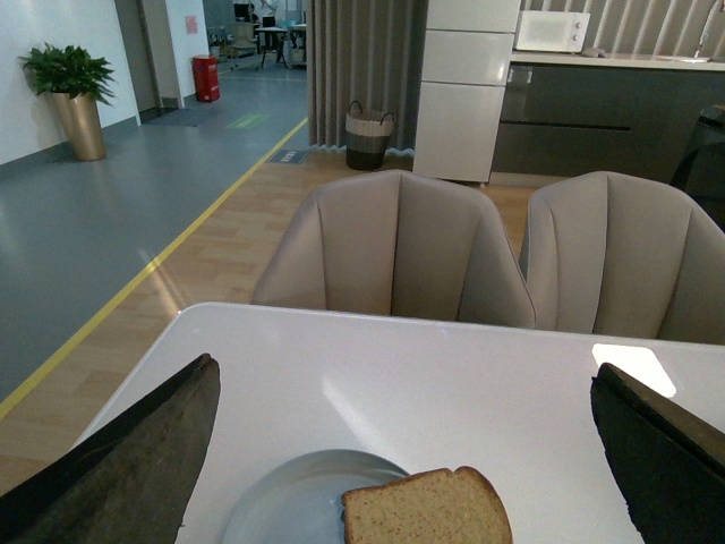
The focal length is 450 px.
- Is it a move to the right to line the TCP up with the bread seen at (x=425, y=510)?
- Yep
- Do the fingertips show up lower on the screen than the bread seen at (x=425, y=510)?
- Nope
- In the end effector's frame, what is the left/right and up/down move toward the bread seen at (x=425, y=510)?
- Right by 47 millimeters, down by 304 millimeters
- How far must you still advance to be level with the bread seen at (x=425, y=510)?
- 162 millimeters
